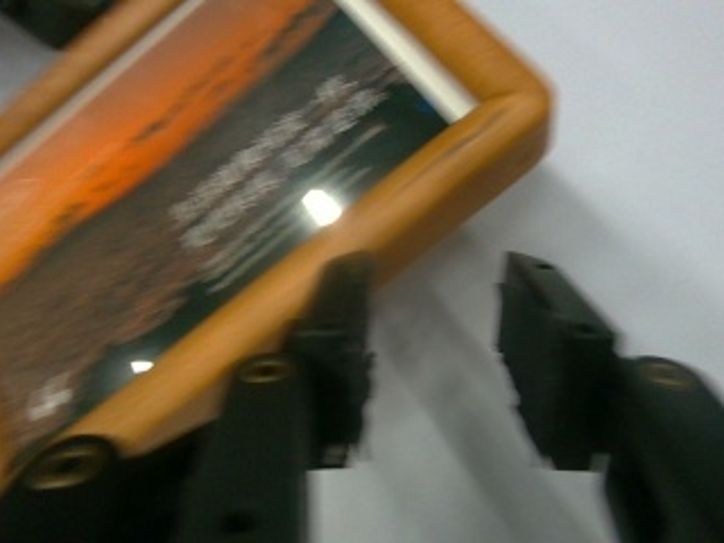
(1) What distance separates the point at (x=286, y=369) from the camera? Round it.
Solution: 7 cm
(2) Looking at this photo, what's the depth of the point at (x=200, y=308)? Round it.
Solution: 11 cm
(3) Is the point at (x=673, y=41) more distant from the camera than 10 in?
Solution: No
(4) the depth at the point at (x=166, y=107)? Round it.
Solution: 15 cm
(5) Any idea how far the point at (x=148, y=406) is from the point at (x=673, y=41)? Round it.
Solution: 21 cm
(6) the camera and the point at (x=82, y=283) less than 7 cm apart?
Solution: No
